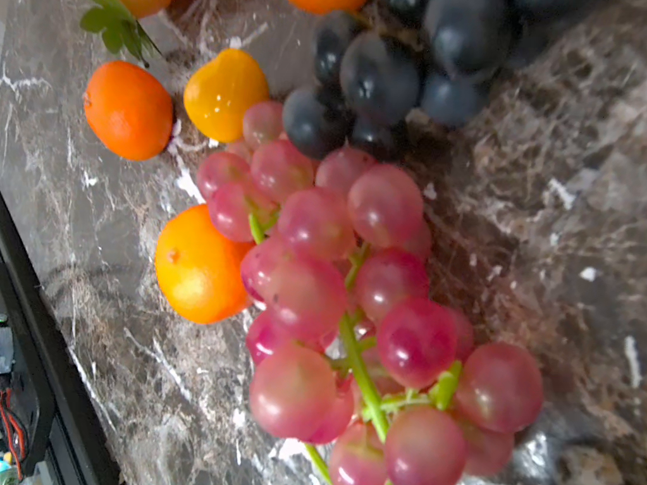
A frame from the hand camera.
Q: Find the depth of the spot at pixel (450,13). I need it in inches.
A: I'd estimate 3.2 in.
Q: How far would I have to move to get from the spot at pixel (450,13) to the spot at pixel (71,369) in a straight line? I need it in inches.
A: Best guess: 14.5 in.
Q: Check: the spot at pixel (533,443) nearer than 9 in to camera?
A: Yes
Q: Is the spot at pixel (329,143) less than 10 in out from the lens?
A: Yes
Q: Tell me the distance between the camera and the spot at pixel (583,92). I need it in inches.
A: About 3.7 in.
